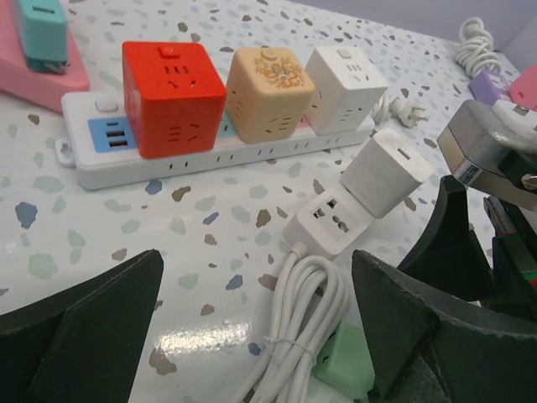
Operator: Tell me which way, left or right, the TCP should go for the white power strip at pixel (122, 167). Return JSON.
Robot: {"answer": "left"}
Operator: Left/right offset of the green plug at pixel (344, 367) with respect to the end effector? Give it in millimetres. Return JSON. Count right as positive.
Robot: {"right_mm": 55}
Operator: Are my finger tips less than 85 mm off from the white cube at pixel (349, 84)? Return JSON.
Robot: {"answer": false}
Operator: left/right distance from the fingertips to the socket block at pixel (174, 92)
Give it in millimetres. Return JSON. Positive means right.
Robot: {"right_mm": -56}
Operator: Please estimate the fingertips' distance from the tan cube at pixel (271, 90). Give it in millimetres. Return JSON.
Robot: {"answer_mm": 148}
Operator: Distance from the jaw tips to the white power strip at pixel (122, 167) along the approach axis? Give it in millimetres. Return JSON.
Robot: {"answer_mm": 102}
